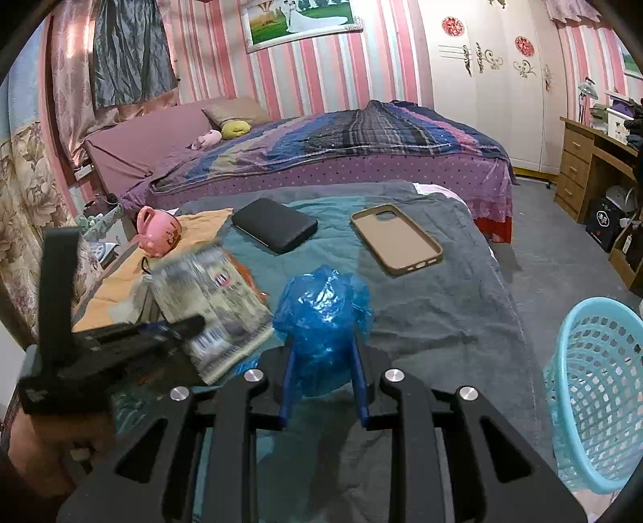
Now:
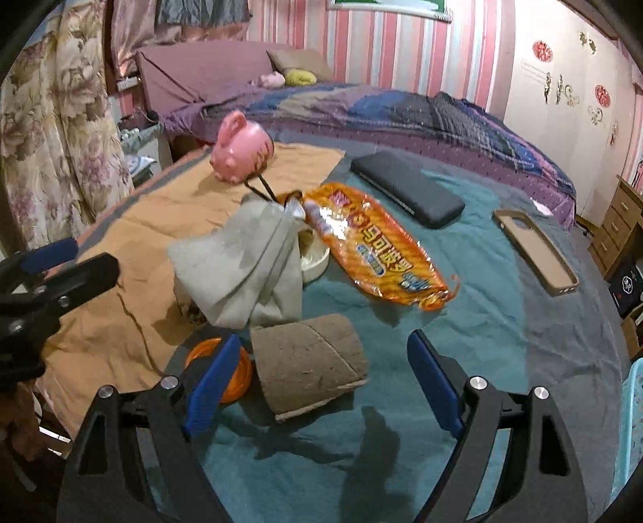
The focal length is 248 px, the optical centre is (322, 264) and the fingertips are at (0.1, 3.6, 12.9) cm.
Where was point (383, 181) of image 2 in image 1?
[249, 227]
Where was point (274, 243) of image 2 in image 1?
[147, 306]
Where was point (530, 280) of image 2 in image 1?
[370, 270]
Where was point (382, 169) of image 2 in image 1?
[251, 217]
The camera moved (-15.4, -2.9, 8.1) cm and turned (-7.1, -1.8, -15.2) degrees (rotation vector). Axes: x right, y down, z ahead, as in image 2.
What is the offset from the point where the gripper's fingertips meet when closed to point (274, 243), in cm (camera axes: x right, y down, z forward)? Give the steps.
In image 1: (147, 306)
Lens distortion: too large to triangulate
Depth by eye ≈ 14.6 cm
Right of the camera = (x − centre x) × depth / focal length = (274 − 322) × 14.6 / 248 = -2.8 cm
Down from the camera = (y − centre y) × depth / focal length = (243 − 264) × 14.6 / 248 = -1.2 cm
Offset = (right, down, depth) − fingertips = (-2.8, -1.2, 14.6) − (0.1, 3.6, 12.9) = (-2.9, -4.8, 1.7) cm
Between the fingers? no
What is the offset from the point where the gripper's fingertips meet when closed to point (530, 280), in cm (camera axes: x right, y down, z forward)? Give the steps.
In image 1: (370, 270)
Lens distortion: too large to triangulate
Depth by eye ≈ 19.2 cm
Right of the camera ≈ 21.9 cm
Down from the camera ≈ 1.7 cm
Offset = (right, down, depth) − fingertips = (21.9, 1.7, 19.2) − (0.1, 3.6, 12.9) = (21.8, -1.9, 6.3) cm
Between the fingers? no
